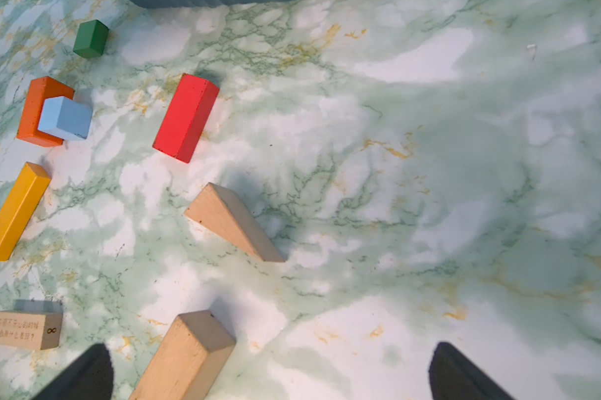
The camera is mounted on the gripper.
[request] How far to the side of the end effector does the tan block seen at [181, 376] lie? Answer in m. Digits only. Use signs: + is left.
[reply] 0.044
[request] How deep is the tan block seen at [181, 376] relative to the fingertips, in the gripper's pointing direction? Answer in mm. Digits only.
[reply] 51
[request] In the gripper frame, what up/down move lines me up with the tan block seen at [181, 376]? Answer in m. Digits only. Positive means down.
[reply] 0.083
